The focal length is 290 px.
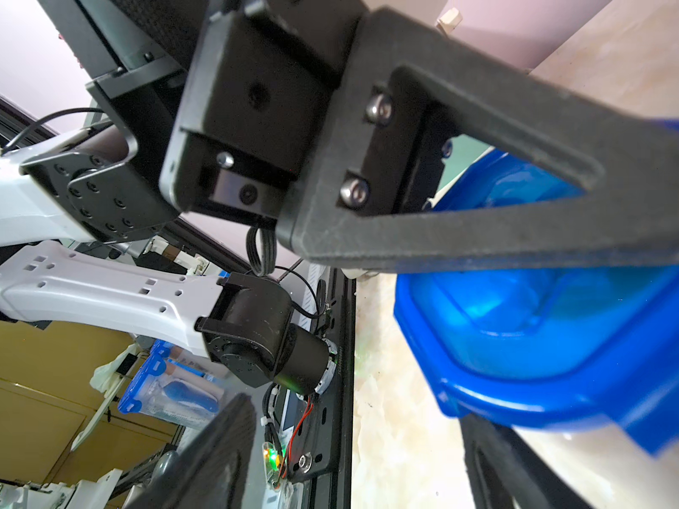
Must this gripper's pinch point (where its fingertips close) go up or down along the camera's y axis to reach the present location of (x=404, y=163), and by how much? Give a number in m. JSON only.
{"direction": "up", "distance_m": 0.073}

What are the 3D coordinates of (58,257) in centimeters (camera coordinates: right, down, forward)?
(-27.6, 0.2, 29.8)

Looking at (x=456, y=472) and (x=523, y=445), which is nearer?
(x=523, y=445)

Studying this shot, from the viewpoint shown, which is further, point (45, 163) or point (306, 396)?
point (306, 396)

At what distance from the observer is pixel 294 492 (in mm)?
290

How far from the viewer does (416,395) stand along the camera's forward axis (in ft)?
0.81

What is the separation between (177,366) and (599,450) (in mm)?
592

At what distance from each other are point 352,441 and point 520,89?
295 mm

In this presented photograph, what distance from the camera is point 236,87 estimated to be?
6.8 cm

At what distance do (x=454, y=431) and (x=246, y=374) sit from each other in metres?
0.20

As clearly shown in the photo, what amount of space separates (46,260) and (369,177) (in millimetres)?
365

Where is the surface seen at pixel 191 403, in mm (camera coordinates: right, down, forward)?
(-259, 243, 528)

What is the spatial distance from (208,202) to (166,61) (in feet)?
0.28

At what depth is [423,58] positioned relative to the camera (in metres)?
0.07

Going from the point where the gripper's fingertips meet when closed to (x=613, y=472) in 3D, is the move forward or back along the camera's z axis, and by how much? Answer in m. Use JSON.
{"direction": "forward", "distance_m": 0.041}

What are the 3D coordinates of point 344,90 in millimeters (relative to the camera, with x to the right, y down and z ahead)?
(2, -40, 74)

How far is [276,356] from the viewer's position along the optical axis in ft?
0.95

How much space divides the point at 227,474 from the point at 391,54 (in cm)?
10.7

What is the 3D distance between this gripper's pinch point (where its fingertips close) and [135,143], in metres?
0.16

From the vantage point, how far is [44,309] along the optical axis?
0.943ft

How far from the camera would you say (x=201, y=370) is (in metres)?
0.57

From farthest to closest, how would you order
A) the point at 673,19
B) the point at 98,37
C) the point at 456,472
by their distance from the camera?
the point at 673,19
the point at 456,472
the point at 98,37

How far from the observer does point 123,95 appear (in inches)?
5.64

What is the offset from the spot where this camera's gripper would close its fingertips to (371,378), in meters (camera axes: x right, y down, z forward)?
(0.029, 0.073, 0.204)

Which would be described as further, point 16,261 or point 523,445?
point 16,261

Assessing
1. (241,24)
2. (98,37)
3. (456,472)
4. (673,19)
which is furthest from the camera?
(673,19)

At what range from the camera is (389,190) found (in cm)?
8.2
